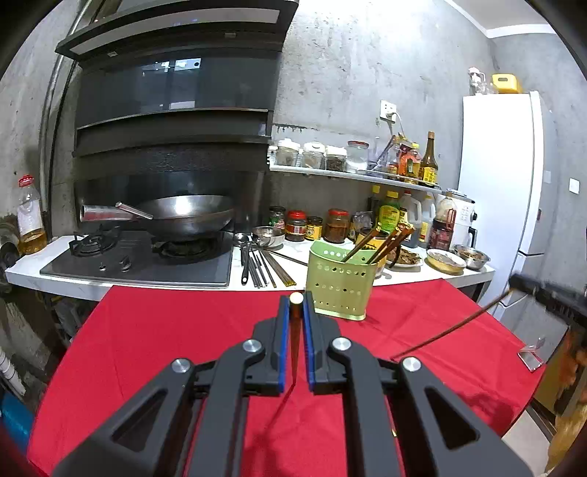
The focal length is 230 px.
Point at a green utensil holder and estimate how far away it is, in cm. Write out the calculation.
Position in the image: (341, 287)
Edges: (307, 275), (372, 286)
Apparent span = sqrt((372 - 307)**2 + (286 - 275)**2) = 66 px
Actual span ~ 13.1 cm
Depth = focal length * actual span / apparent span = 230 * 13.1 / 66 = 45.7 cm
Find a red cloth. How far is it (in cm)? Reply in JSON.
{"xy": [137, 330], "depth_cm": 32.8}
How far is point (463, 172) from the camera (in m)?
0.96
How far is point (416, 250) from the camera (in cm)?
93.7
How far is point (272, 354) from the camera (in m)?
0.08
